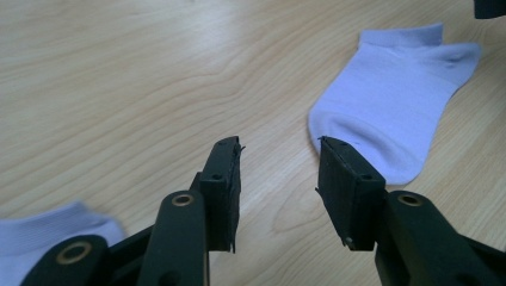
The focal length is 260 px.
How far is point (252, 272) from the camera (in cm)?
13.5
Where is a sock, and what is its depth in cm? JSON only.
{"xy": [378, 109], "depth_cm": 19.2}
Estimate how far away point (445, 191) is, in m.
0.16
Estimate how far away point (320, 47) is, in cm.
22.9
